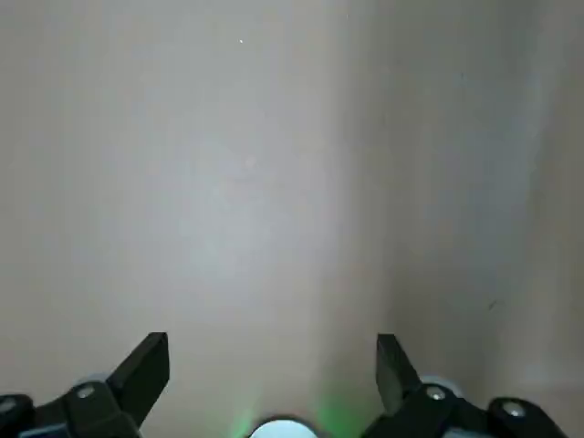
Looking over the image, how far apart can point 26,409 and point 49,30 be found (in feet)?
2.04

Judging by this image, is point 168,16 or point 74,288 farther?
point 74,288

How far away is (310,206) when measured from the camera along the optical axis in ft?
1.93

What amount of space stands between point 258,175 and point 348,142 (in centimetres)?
15.2

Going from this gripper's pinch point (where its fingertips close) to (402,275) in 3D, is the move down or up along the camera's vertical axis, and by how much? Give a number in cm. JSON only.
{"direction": "down", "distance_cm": 3.8}

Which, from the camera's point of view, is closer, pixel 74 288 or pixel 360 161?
pixel 360 161

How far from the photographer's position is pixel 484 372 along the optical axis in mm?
664

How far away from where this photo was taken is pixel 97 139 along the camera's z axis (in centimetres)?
56.4

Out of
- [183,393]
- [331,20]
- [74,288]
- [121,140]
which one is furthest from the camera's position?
[183,393]

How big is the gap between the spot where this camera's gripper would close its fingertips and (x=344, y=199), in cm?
44.7

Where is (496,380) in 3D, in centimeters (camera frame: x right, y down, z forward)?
(38.7, 29.9, 66.8)

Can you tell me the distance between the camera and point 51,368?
0.67 metres

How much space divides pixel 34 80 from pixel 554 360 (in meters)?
1.01

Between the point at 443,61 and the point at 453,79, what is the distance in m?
0.03

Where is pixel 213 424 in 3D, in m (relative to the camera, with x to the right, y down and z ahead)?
(-0.159, 0.402, 0.703)

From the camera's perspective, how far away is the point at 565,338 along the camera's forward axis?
645mm

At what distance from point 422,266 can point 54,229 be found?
0.64 m

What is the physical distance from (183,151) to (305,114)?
20.2 cm

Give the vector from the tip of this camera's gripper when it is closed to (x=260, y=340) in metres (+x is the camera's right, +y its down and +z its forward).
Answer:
(-0.053, 0.165, 0.496)

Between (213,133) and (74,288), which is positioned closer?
(213,133)

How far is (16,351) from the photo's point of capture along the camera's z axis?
26.17 inches

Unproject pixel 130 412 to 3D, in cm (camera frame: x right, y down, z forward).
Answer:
(-5.2, 6.0, 11.1)

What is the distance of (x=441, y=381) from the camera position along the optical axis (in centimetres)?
66.9

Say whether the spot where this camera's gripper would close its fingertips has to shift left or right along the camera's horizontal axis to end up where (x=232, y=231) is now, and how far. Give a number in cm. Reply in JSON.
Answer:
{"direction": "left", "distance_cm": 9.5}

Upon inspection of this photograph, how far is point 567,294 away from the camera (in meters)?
0.62

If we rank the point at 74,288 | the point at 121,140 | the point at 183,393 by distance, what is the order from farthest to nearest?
the point at 183,393
the point at 74,288
the point at 121,140

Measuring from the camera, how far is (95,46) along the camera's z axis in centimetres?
52.9
